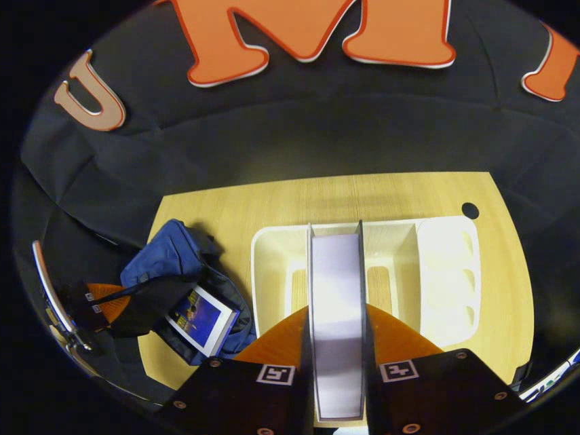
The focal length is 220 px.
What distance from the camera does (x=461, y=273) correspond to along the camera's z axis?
24.5 cm

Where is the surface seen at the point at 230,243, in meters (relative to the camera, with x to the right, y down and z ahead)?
(-0.157, 0.076, 0.560)

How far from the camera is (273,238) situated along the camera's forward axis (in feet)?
1.17

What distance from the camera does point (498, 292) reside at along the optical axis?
301mm

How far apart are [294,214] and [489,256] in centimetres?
51.1

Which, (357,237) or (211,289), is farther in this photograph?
(211,289)

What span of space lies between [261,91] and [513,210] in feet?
3.02

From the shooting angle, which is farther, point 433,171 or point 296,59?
point 433,171

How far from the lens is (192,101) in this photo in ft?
0.95

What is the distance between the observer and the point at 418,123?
0.31m

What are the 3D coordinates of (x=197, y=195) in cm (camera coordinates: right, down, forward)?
(-30.4, -8.1, 66.8)

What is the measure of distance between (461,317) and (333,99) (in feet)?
1.43

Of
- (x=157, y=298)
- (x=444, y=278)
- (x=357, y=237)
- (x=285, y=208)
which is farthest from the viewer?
(x=285, y=208)

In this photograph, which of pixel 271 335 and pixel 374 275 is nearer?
pixel 271 335

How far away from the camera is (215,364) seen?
0.227 ft

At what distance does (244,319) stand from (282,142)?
423 mm

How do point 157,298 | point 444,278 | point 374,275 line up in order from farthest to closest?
point 374,275 > point 157,298 > point 444,278

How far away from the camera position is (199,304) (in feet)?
1.36

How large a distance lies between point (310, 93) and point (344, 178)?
0.31m

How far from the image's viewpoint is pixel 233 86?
26.9 centimetres

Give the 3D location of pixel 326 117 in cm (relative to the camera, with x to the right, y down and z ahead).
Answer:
(5.6, -19.4, 33.3)

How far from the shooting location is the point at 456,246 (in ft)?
0.85

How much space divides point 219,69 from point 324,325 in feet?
1.16
